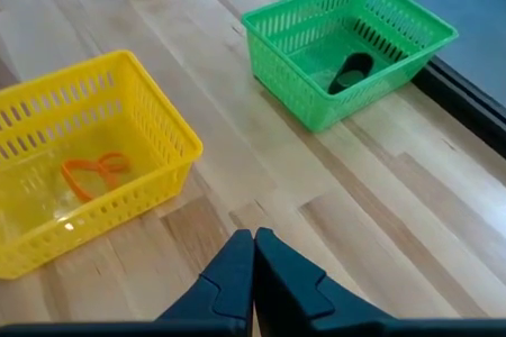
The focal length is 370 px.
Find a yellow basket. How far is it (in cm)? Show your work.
Position in the image: (45, 160)
Edges: (24, 82), (81, 244)
Apparent size = √((81 − 24)² + (244 − 82)²) = 172 px
Real size ≈ 11.6 cm
Depth = focal length × real size / apparent size = 370 × 11.6 / 172 = 25.0 cm
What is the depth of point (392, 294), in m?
0.240
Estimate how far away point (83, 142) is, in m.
0.286
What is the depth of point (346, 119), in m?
0.321
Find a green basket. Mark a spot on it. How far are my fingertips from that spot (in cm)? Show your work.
Where the fingertips would meet: at (257, 244), depth ≈ 10.9 cm
Green basket: at (350, 42), depth ≈ 37.2 cm
Ahead = object depth − fingertip depth = 37.2 − 10.9 = 26.3 cm
Right of the fingertips ≈ 12.1 cm
Down from the fingertips ≈ -16.2 cm
Straight-line distance = √(ahead² + right² + down²) = √(26.3² + 12.1² + (-16.2)²) = 33.2 cm
